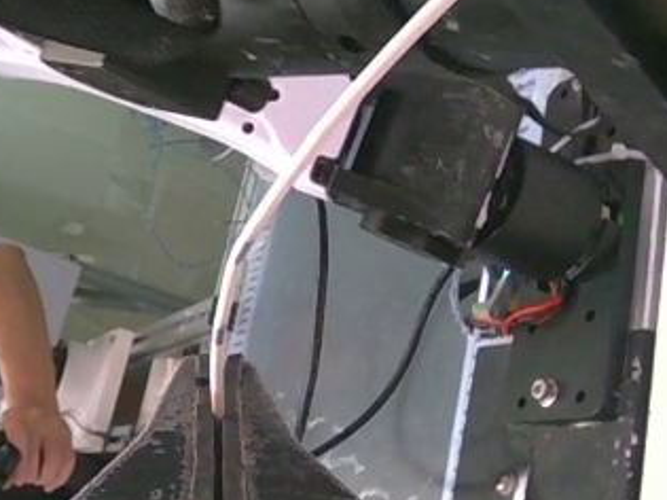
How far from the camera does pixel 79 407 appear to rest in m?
1.07

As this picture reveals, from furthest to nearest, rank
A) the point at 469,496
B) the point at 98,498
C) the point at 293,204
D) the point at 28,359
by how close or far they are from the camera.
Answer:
the point at 28,359 > the point at 293,204 > the point at 469,496 > the point at 98,498

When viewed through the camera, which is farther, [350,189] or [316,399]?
[316,399]

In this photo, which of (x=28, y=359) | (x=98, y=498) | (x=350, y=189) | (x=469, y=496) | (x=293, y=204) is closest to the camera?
(x=98, y=498)

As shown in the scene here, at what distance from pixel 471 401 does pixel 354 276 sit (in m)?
0.20

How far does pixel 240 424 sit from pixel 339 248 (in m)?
0.63

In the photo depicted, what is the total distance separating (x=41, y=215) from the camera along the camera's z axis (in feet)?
7.46

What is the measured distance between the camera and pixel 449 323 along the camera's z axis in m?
0.57

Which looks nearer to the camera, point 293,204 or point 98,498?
point 98,498

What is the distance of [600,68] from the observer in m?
0.12

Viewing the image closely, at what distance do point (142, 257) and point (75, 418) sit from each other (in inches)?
52.81

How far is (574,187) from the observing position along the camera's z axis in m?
0.46

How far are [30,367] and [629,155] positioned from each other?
0.74m

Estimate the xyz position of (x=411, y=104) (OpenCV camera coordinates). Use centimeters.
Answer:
(3.3, -6.4, 41.1)

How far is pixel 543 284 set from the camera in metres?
0.48

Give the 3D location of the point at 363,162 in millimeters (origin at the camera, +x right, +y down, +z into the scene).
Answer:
(12, -38, 408)

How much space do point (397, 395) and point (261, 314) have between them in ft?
0.89

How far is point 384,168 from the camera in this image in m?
0.41

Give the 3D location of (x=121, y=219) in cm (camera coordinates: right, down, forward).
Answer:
(-53.9, -7.8, 227.1)

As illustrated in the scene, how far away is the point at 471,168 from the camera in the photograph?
0.41 metres

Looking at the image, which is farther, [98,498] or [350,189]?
[350,189]

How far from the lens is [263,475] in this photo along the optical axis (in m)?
0.09
